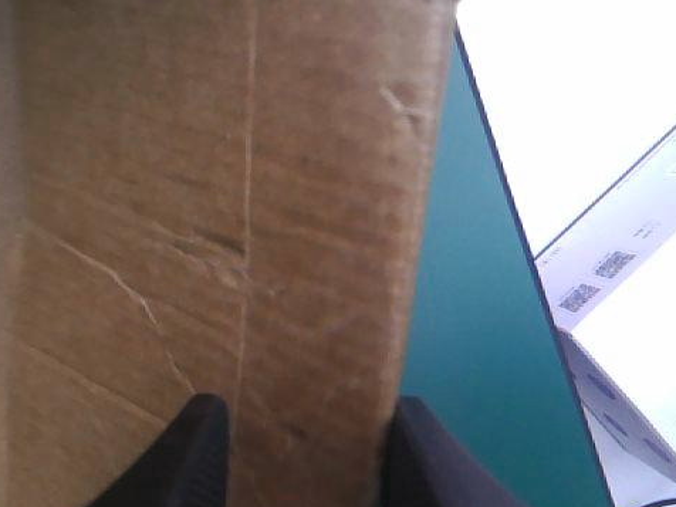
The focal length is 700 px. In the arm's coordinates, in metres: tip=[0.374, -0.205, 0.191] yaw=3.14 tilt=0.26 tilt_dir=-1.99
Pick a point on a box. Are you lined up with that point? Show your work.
Box: at (648, 280)
Spot straight below the gripper: (305, 446)
Offset right in the picture ≈ 0.143 m
Offset up in the picture ≈ 0.010 m
Picture right, in the arm's axes = (cos(yaw), sin(yaw)) = (cos(3.14), sin(3.14)) = (-1.000, 0.002)
Picture up, in the arm's axes = (-sin(yaw), cos(yaw)) = (-0.002, -1.000)
Move = offset right × picture right + offset up × picture up = 0.143 × (-1.000, 0.002) + 0.010 × (-0.002, -1.000) = (-0.143, -0.010) m
New position = tip + move = (0.374, -0.205) + (-0.143, -0.010) = (0.231, -0.215) m
Length of the move = √((-0.143)² + (-0.010)²) = 0.143 m
Lined up (within 0.02 m)? 0.143 ≥ 0.02, so no
